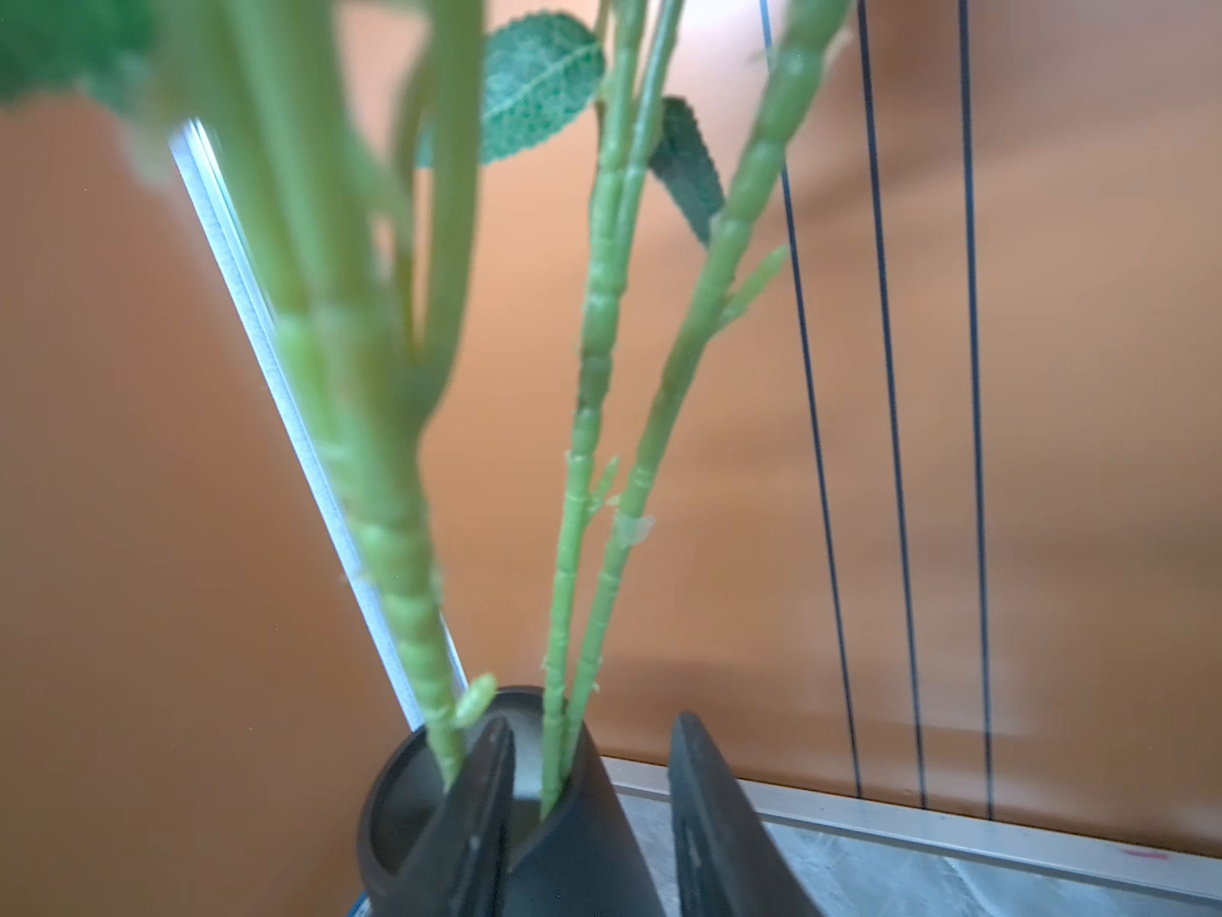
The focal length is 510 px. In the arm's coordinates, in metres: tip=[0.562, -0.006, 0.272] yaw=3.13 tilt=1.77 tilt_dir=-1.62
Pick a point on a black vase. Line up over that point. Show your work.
Black vase: pixel (385, 818)
Where the gripper would land: (595, 740)
Gap right in the picture ≈ -0.075 m
Gap up in the picture ≈ 0.042 m (measured in the arm's xy plane; from this camera angle, the point appears below the landing spot)
Picture right, in the arm's axes = (cos(yaw), sin(yaw)) = (cos(3.13), sin(3.13)) = (-1.000, 0.012)
Picture up, in the arm's axes = (-sin(yaw), cos(yaw)) = (-0.012, -1.000)
Move = gap right · picture right + gap up · picture up = -0.075 · (-1.000, 0.012) + 0.042 · (-0.012, -1.000) = (0.074, -0.043) m
New position = tip + move = (0.562, -0.006) + (0.074, -0.043) = (0.636, -0.049) m
Distance to move = √(0.074² + (-0.043)²) = 0.086 m
Lined up to begin with (within 0.02 m)? 0.086 ≥ 0.02, so no
